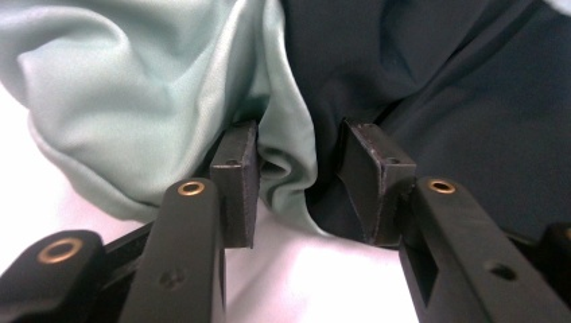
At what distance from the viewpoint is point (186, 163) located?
91 millimetres

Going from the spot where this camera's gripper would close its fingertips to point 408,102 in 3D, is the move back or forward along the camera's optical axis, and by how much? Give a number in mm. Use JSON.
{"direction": "forward", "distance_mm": 37}

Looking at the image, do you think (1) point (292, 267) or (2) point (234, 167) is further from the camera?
(1) point (292, 267)

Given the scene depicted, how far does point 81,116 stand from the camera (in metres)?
0.08

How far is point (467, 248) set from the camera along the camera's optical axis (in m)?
0.06

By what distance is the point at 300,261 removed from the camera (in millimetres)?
125

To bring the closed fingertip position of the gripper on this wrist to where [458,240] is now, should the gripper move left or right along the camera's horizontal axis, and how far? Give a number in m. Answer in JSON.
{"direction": "right", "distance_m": 0.031}

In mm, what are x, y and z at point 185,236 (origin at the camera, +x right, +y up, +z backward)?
(-21, -15, -61)

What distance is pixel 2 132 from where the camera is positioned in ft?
0.40

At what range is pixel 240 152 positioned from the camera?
8.5 cm

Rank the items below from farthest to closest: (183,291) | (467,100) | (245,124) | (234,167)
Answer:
1. (467,100)
2. (245,124)
3. (234,167)
4. (183,291)

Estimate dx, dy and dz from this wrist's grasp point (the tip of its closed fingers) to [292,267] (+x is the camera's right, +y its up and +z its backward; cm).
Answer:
(-0.2, -4.9, -1.6)

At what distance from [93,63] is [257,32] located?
0.154ft

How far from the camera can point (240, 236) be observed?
0.276ft

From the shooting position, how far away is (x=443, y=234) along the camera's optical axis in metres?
0.06

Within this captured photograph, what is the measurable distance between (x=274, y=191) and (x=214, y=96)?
0.139 feet

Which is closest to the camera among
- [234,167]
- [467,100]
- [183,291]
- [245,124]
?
[183,291]

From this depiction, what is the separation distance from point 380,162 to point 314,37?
0.04m

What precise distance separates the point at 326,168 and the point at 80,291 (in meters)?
0.09

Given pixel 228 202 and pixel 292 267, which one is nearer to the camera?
pixel 228 202

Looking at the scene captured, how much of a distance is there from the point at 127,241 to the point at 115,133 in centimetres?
3.4

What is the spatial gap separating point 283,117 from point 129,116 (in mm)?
47

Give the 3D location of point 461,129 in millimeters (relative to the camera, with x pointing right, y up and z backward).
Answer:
(97, 18, -161)

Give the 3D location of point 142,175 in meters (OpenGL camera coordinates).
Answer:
(-0.044, -0.004, -0.089)

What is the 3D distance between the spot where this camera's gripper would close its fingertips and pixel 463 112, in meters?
0.11

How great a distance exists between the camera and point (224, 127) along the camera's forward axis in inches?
3.92

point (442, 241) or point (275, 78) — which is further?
point (275, 78)
